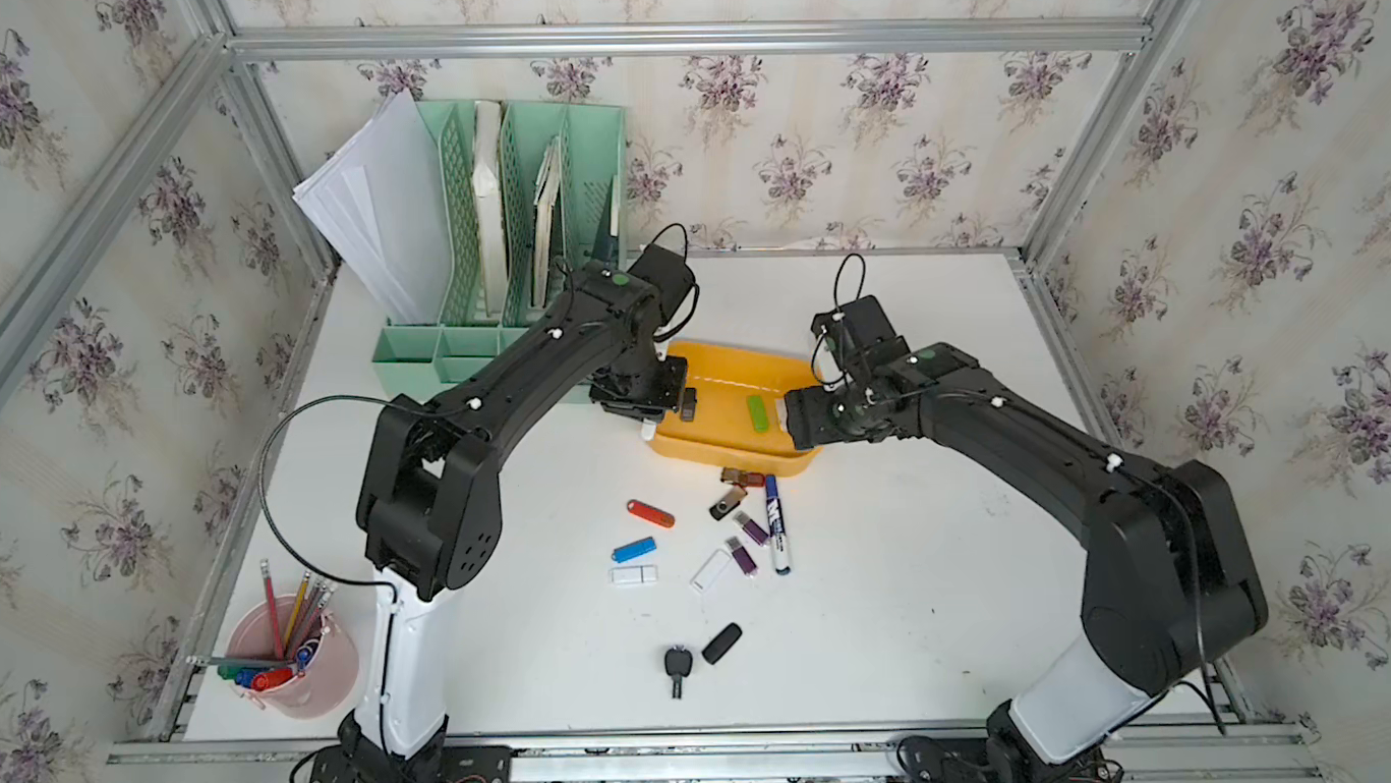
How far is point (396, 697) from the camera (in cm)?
60.5
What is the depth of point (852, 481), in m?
0.970
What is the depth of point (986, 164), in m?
1.162
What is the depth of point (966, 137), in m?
1.122
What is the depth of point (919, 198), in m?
1.209
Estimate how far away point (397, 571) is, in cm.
56.4
